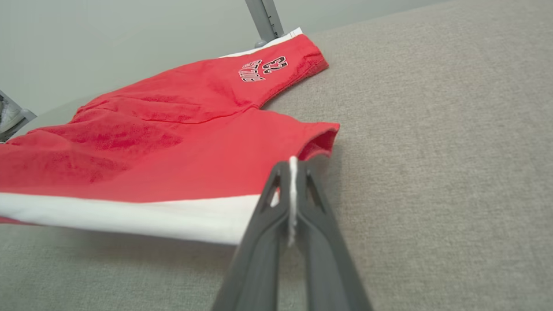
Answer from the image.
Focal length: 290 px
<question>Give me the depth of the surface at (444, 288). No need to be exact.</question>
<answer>about 0.14 meters</answer>
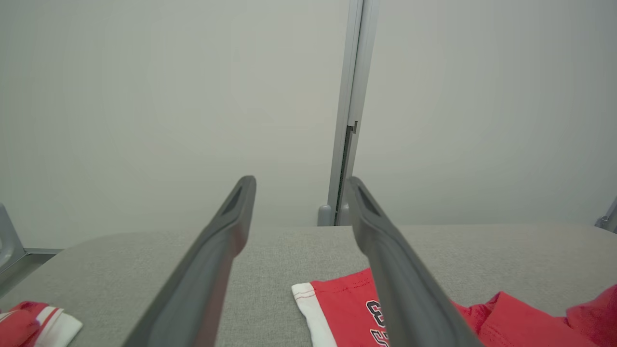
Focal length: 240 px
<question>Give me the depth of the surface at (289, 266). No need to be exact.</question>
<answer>about 0.32 meters</answer>
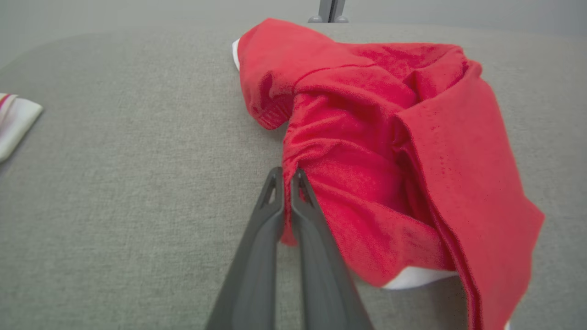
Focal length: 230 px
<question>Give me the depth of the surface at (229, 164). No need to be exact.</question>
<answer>about 0.16 meters</answer>
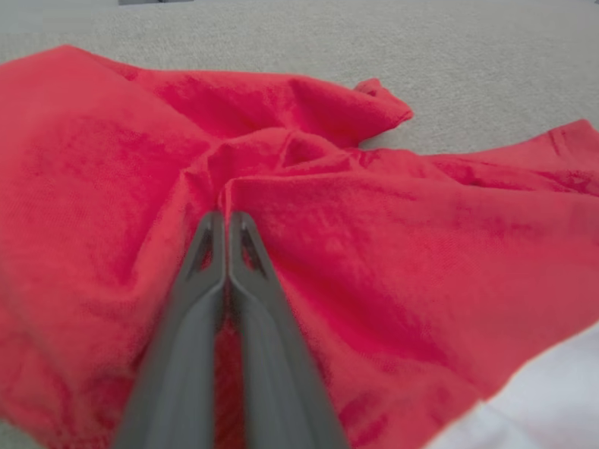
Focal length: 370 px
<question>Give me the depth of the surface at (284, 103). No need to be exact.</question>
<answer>about 0.14 meters</answer>
